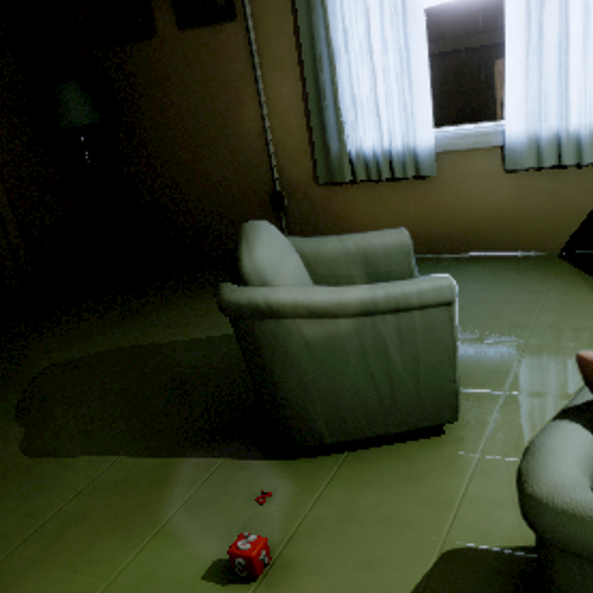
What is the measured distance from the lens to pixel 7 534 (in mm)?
2539

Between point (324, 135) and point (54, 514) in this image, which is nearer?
point (54, 514)

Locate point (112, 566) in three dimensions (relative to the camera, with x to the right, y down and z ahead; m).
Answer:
(-0.64, 0.94, 2.27)

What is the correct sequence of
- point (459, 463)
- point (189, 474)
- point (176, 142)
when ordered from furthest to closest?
point (176, 142)
point (189, 474)
point (459, 463)

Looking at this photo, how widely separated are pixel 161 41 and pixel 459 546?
439cm

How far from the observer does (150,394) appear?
3512 millimetres

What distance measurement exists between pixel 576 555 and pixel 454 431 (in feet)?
5.34

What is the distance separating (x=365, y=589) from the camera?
6.52ft

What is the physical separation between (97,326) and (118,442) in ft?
5.66

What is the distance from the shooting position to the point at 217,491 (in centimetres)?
260

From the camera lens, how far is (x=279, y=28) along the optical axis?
4.85 meters

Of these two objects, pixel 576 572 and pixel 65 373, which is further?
pixel 65 373

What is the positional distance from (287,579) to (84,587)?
0.70m

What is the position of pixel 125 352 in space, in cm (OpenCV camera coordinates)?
(-105, 36, 414)

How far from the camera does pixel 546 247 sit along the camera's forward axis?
4585mm

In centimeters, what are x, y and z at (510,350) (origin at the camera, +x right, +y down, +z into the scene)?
(104, 28, 335)

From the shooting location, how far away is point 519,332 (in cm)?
351

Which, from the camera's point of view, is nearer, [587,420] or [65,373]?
[587,420]

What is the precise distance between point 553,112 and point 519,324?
1427 mm

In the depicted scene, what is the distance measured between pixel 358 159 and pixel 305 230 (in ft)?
2.36

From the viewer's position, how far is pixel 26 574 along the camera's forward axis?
229cm

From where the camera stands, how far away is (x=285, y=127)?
16.7 feet

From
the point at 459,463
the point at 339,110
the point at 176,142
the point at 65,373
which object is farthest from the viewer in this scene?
the point at 176,142
